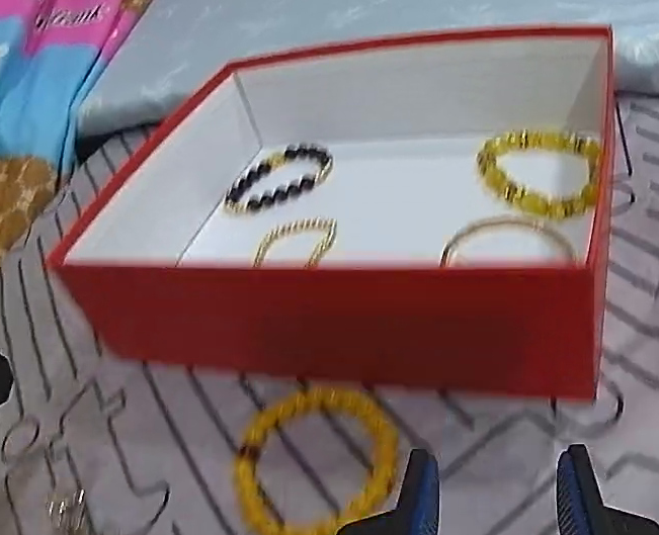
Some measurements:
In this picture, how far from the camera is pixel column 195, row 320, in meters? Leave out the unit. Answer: 0.249
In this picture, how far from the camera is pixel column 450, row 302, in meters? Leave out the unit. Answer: 0.188
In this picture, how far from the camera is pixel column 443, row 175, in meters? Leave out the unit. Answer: 0.329
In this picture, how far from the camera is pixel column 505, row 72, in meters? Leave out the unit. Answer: 0.318
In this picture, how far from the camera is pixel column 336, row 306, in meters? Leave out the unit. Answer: 0.209
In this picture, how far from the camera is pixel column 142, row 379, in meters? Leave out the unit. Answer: 0.289
